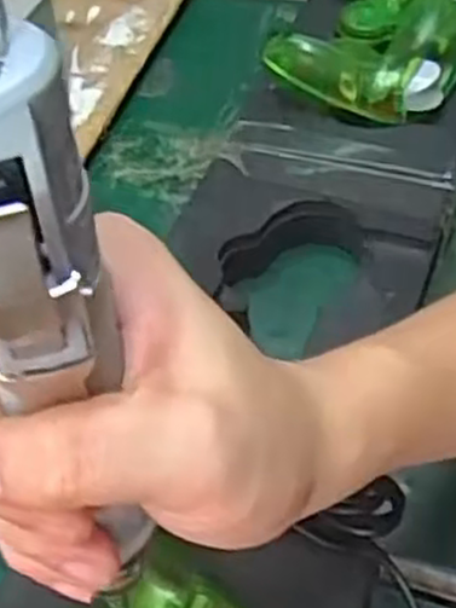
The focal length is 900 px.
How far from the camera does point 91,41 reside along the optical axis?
0.622m

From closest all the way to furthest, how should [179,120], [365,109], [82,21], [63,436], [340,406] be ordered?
[63,436]
[340,406]
[365,109]
[179,120]
[82,21]

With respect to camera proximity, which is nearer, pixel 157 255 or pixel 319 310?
pixel 157 255

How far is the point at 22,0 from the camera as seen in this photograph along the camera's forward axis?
20.48 inches

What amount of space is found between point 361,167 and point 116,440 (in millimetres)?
328

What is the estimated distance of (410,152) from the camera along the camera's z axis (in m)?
0.493

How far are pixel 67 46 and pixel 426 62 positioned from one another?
0.855 ft

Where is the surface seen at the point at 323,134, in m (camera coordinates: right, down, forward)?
(0.054, -0.096, 0.510)

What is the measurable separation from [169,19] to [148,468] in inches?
19.92

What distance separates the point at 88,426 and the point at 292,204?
0.988 ft

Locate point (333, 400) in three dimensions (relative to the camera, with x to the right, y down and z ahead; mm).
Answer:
(29, 27, 266)

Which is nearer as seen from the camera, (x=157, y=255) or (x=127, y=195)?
(x=157, y=255)

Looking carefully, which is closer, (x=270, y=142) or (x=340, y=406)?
(x=340, y=406)

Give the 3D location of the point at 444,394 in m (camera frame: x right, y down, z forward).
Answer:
(0.067, 0.027, 0.296)

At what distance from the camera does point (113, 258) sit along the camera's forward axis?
0.730 feet

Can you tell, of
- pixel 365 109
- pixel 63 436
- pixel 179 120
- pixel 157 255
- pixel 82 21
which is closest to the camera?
pixel 63 436

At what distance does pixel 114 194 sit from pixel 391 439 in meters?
0.296

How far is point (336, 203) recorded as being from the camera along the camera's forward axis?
1.556ft

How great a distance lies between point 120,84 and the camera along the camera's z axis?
0.594 m

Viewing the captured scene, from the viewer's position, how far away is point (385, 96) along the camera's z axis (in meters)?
0.506

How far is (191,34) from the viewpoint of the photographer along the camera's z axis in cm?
64.0

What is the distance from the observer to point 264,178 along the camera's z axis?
0.494m

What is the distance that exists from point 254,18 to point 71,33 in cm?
13.7
